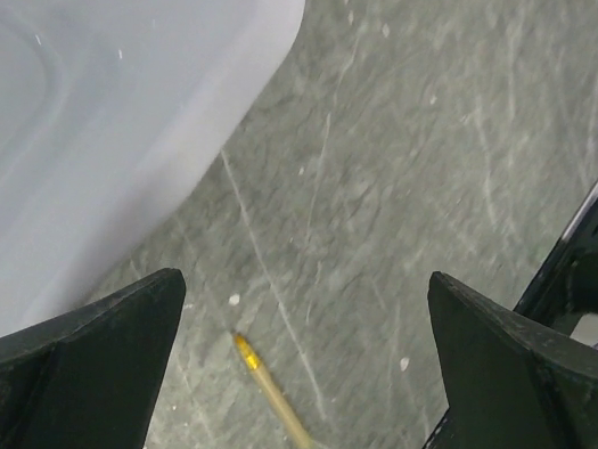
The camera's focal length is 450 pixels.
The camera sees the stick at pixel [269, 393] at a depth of 30.4 cm.
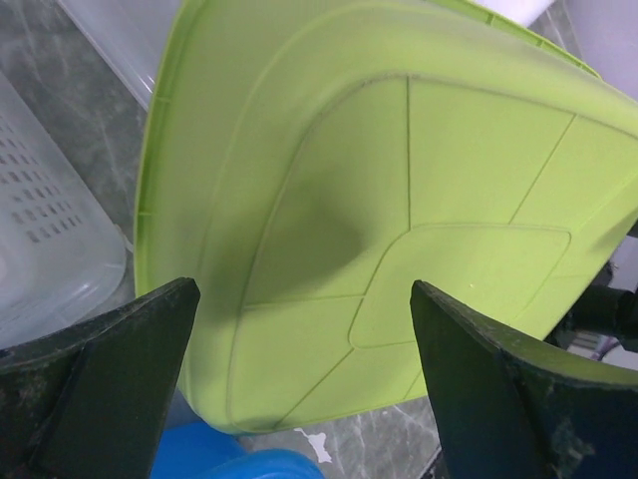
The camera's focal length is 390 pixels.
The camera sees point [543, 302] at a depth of 29.2 cm.
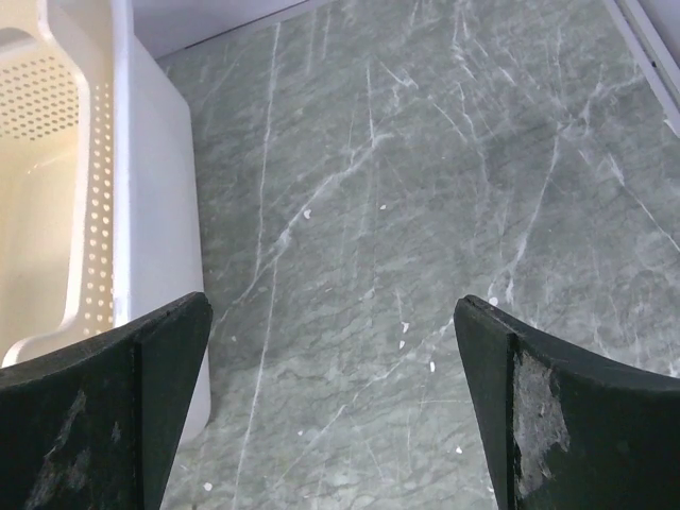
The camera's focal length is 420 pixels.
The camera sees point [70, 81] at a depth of 41.4 cm.
